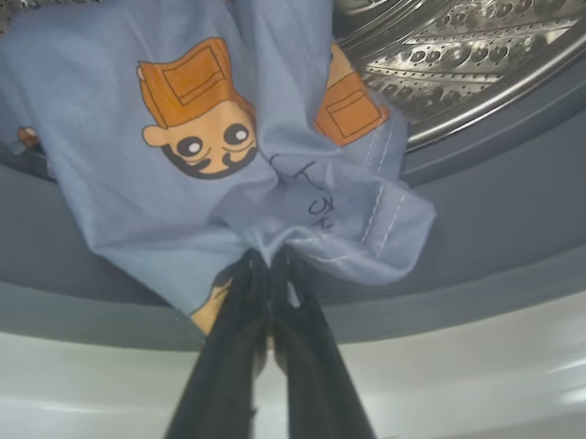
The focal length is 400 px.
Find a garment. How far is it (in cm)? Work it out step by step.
Position in the image: (182, 86)
Opposite edges: (70, 208), (360, 81)
Span in the image = sqrt((360 - 70)^2 + (208 - 81)^2) = 317 px
True span: about 12.1 cm
Distance = focal length * true span / span in the image = 400 * 12.1 / 317 = 15.3 cm
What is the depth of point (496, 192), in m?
0.134
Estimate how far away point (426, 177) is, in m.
0.157
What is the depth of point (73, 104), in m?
0.132
